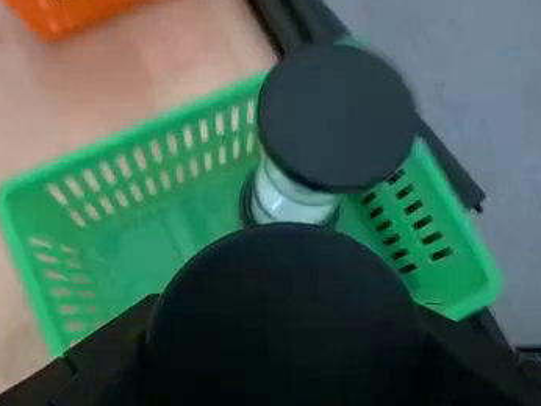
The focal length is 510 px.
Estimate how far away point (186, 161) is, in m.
0.217
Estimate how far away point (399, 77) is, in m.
0.143
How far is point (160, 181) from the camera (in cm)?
22.0
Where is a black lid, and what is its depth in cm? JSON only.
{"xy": [335, 116], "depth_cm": 13.9}
